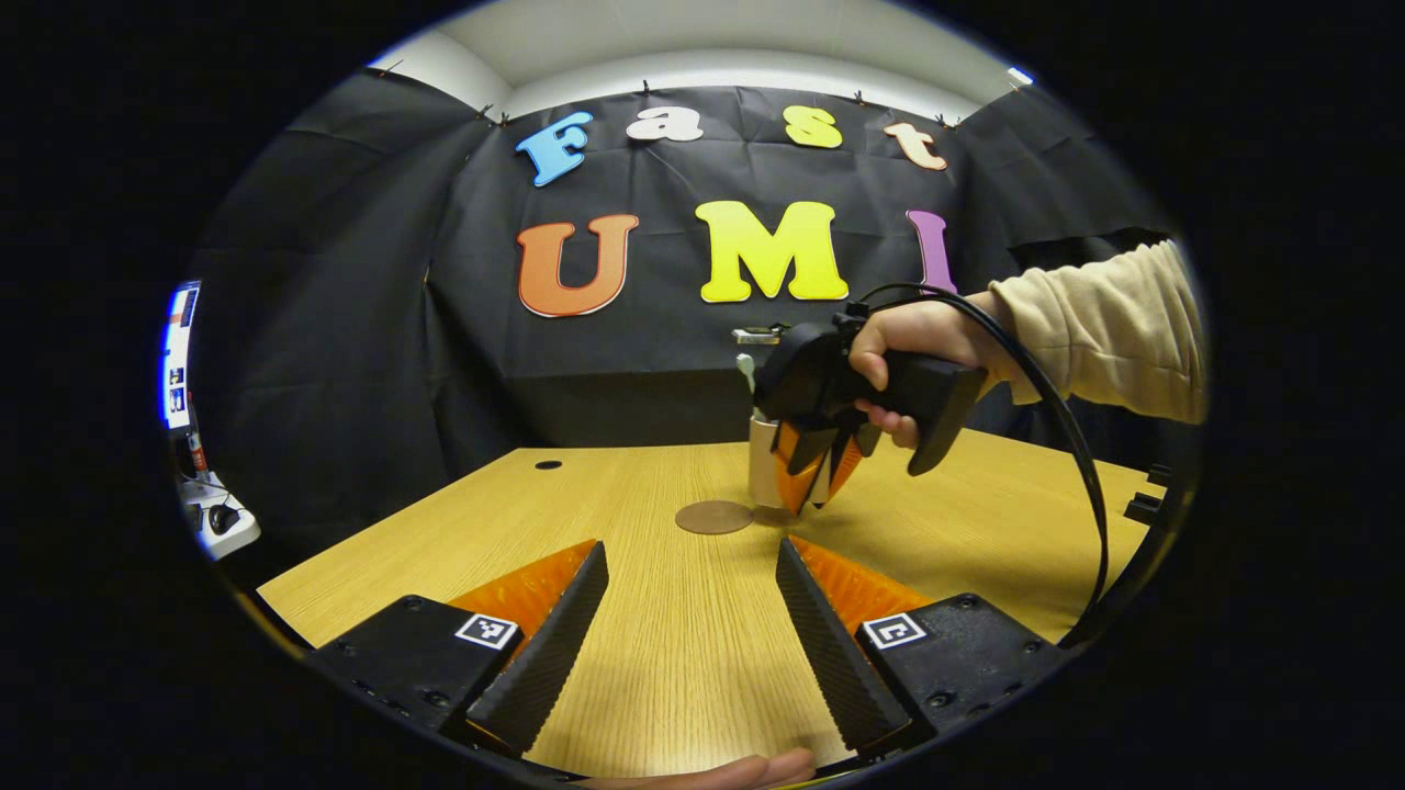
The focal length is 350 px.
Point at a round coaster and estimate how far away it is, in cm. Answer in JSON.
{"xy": [714, 518], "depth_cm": 38.4}
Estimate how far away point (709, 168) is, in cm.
70.7
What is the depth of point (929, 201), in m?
0.694
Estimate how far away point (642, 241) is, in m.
0.706
